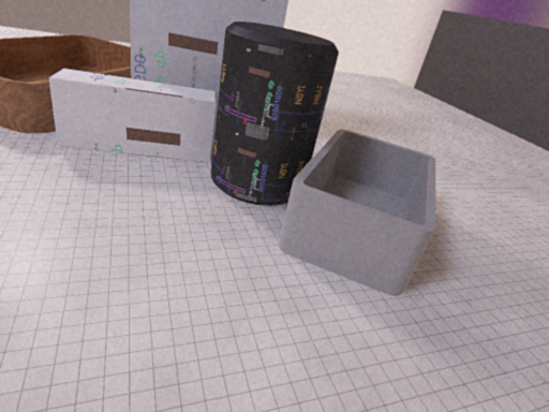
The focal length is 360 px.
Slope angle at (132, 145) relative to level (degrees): 90 deg
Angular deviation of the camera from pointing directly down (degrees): 59 deg
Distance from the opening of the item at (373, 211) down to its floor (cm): 4 cm
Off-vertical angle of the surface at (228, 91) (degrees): 0 deg
